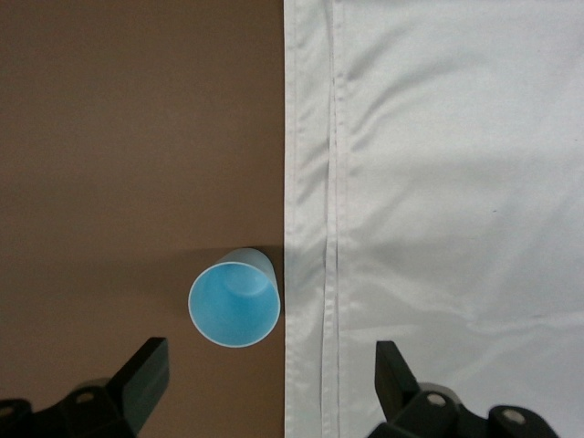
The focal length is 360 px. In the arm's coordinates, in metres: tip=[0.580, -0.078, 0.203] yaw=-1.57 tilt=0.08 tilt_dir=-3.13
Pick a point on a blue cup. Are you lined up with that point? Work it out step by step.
Blue cup: at (234, 304)
Spot straight below the gripper: (284, 250)
Offset right in the picture: about -0.052 m
Offset up in the picture: about -0.053 m
Picture right, in the arm's axes = (cos(yaw), sin(yaw)) = (cos(-1.57), sin(-1.57)) = (0.001, -1.000)
Picture up, in the arm's axes = (-sin(yaw), cos(yaw)) = (1.000, 0.001)
Move = offset right * picture right + offset up * picture up = -0.052 * (0.001, -1.000) + (-0.053) * (1.000, 0.001) = (-0.053, 0.052) m
New position = tip + move = (0.580, -0.078) + (-0.053, 0.052) = (0.527, -0.026) m
Length of the move = sqrt((-0.053)^2 + 0.052^2) = 0.074 m
Lined up (within 0.02 m)? 0.074 >= 0.02, so no
